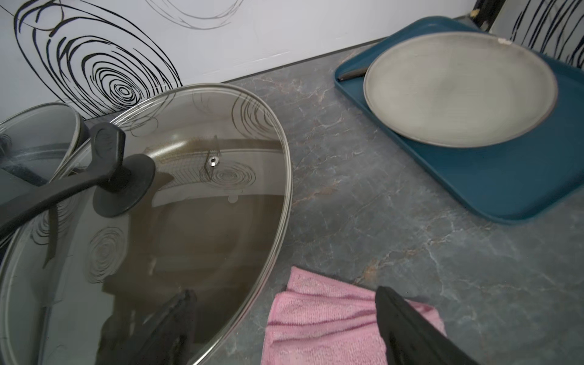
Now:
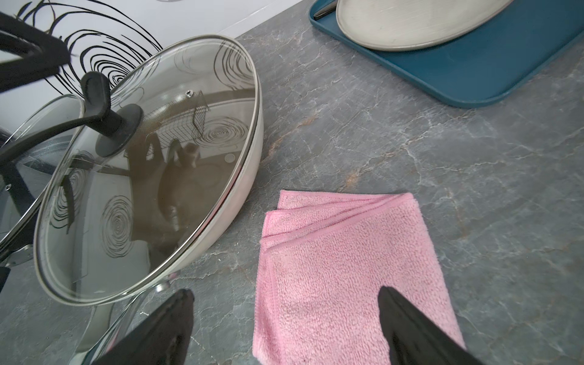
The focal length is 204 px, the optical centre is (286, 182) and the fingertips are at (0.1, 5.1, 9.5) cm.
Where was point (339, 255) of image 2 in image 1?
out of view
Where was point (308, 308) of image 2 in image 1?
out of view
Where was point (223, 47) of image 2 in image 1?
[242, 99]
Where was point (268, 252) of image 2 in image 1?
[275, 348]
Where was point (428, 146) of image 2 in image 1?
[450, 252]
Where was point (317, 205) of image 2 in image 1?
[333, 297]
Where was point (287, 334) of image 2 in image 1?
out of view
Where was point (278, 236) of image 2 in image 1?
[287, 328]
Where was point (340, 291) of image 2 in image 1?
out of view
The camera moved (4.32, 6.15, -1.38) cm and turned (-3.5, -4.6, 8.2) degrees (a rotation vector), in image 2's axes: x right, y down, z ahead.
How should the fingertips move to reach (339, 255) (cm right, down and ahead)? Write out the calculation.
Match in image 1: out of view, so can't triangulate
Depth by eye ≈ 18.8 cm
Right of the camera ≈ 4.9 cm
Down from the camera ≈ 6.3 cm
Offset = (right, down, depth) - fingertips = (4.9, 6.3, 18.8) - (0.1, 5.1, 9.5) = (4.8, 1.2, 9.3) cm
Between the fingers? no
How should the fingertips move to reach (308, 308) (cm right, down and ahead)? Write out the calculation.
Match in image 1: out of view, so can't triangulate
Depth by eye ≈ 17.9 cm
Right of the camera ≈ 1.9 cm
Down from the camera ≈ 10.3 cm
Offset = (right, down, depth) - fingertips = (1.9, 10.3, 17.9) - (0.1, 5.1, 9.5) = (1.8, 5.2, 8.4) cm
Between the fingers? no
